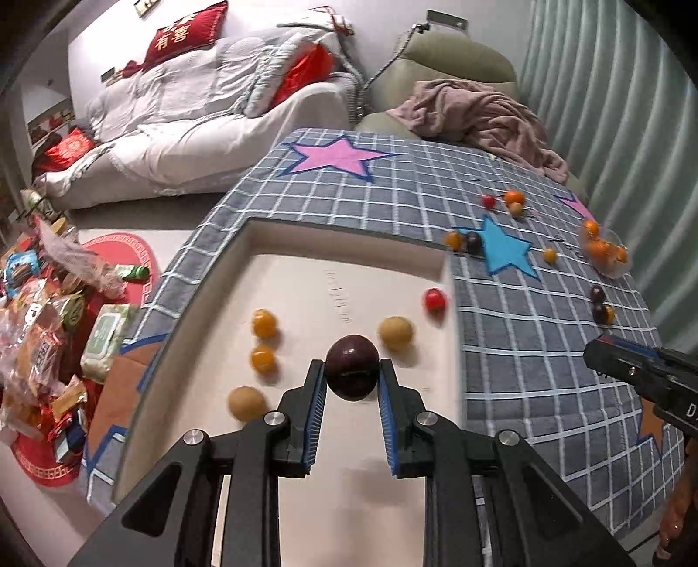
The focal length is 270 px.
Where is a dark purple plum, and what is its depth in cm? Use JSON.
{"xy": [352, 369], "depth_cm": 11.0}
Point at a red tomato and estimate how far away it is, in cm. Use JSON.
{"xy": [435, 299], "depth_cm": 22.6}
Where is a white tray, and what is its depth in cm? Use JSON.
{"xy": [344, 242], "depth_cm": 26.3}
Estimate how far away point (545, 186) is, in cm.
50.5
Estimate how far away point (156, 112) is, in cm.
113.4
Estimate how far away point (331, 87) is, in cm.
73.5
